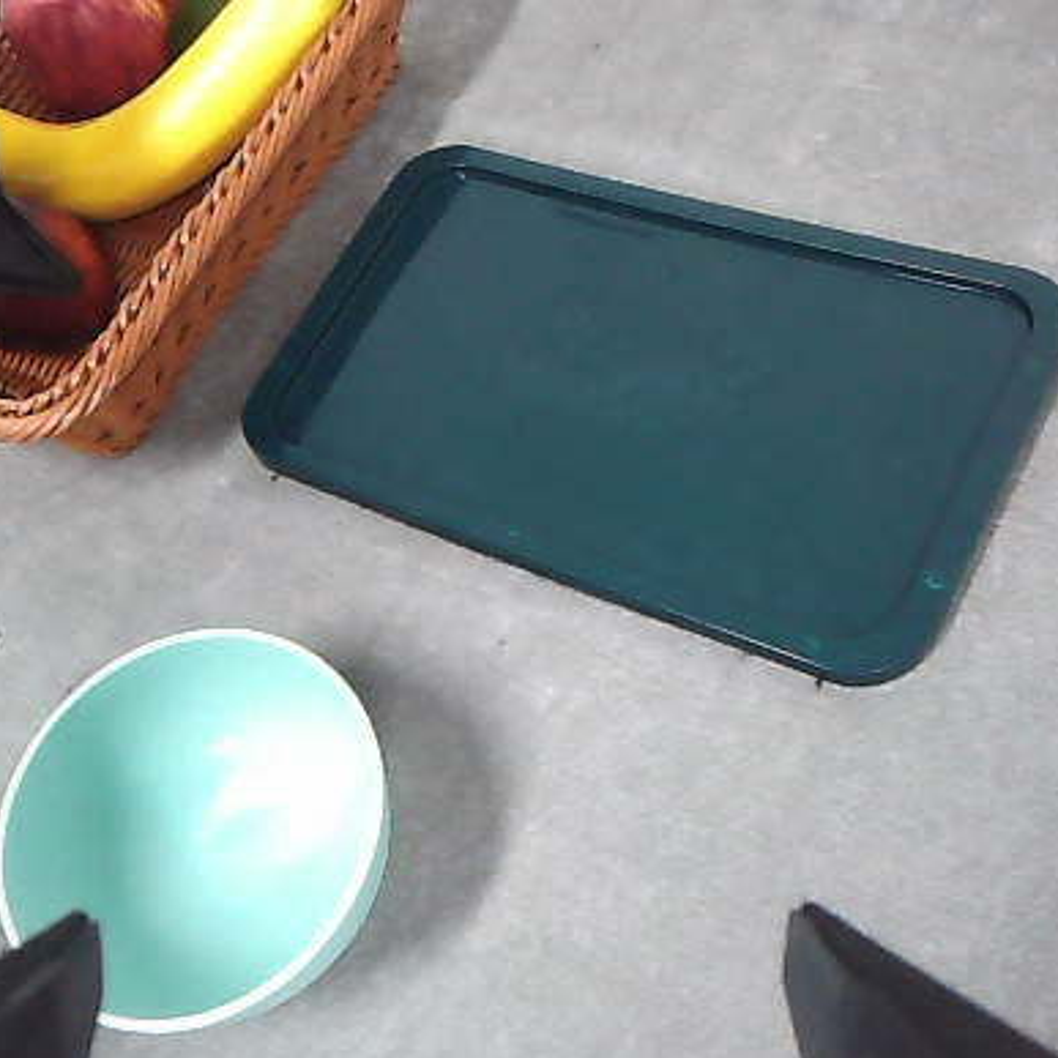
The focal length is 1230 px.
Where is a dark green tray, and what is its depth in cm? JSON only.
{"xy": [668, 397], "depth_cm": 43.8}
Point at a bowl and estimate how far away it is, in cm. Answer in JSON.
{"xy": [195, 818], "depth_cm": 40.9}
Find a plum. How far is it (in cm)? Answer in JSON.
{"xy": [47, 310], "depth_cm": 49.3}
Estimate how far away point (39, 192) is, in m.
0.510
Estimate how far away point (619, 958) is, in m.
0.362
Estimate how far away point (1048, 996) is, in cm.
33.0
